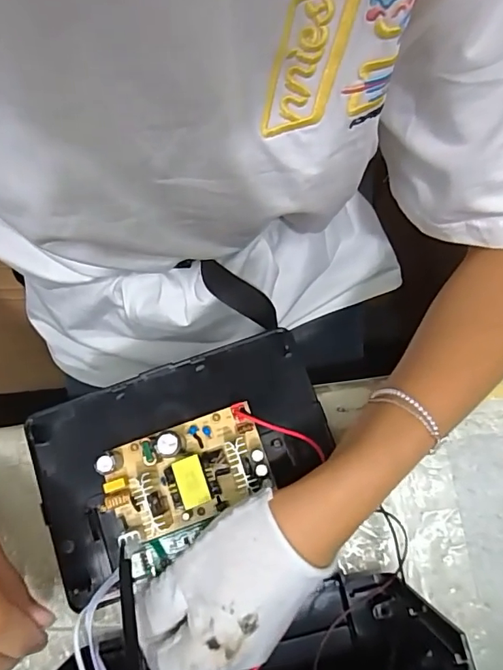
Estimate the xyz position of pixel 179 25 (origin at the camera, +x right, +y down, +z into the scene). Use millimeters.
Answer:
(-30, -132, 213)

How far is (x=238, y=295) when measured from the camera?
1.385 feet

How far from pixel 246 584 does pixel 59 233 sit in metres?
0.227

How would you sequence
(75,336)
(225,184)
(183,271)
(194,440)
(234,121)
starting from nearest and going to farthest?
(234,121), (225,184), (194,440), (183,271), (75,336)

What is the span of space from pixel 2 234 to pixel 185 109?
218mm

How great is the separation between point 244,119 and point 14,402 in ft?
1.704

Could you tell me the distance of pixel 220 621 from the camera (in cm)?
23.5

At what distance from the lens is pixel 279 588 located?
236mm

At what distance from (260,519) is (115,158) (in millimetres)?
202

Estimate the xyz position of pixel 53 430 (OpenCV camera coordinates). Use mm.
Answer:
(-133, 64, 336)

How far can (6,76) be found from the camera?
219mm

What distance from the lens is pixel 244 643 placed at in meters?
0.236

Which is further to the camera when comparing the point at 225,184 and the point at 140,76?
the point at 225,184

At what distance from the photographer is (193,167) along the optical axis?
0.282 metres

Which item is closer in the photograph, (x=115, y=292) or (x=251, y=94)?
(x=251, y=94)

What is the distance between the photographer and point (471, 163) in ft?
0.906

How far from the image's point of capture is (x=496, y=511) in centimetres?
33.0

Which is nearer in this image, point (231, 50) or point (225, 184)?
point (231, 50)

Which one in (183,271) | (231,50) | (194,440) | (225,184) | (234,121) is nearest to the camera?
(231,50)

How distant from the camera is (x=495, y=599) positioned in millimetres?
317

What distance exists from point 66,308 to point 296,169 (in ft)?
0.956

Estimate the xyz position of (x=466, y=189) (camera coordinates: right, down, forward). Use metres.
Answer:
(0.122, -0.083, 0.285)

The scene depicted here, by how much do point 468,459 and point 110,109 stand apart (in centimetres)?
30.5
